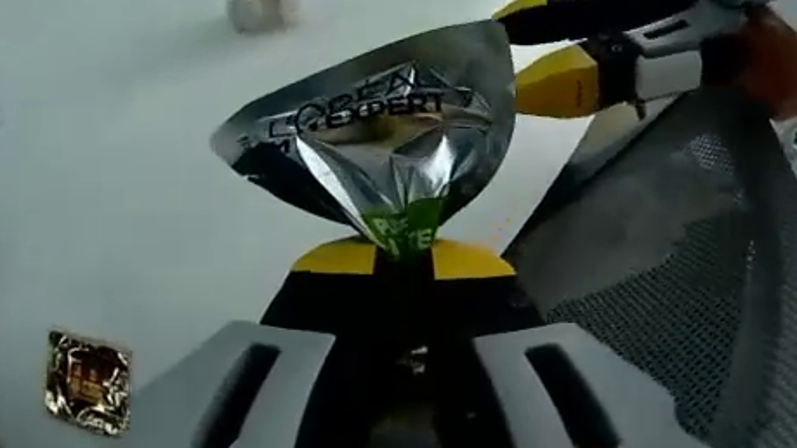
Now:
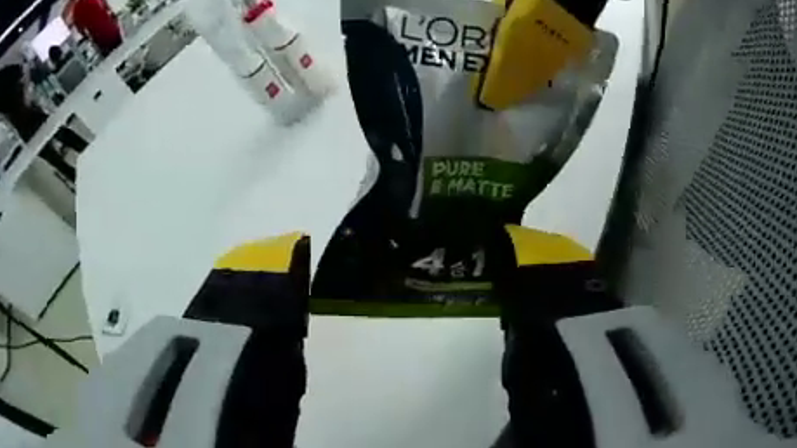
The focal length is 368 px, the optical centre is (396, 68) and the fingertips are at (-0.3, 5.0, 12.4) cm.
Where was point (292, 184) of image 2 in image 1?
[211, 93]
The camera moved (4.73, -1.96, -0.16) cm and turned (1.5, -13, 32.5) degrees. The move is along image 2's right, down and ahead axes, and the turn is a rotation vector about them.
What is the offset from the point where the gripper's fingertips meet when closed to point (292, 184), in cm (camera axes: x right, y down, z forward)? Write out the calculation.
In image 1: (211, 93)
Lens distortion: significant, but it mostly cancels in the depth
Without the rotation = (211, 93) rotated by (-1.5, 13, -32.5) degrees = (343, 167)
Shift in x = 343 - 292 = 51 px
Pixels from centre = 343 - 396 = -53 px
Depth = (focal length * move right - pixels from centre * move ahead) / shift = (368 * 4.73 - (-53) * (-0.16)) / 51 = (1740.64 - 8.48) / 51 = 1732.16 / 51 = 34.0 cm
Right of the camera: about -10.3 cm
Down from the camera: about 11.5 cm
From the fingertips = (right, down, depth) - fingertips = (-10.3, 11.5, 34.0) - (-0.3, 5.0, 12.4) = (-10.0, 6.5, 21.6) cm
If I closed now, would that point be between the fingertips? no
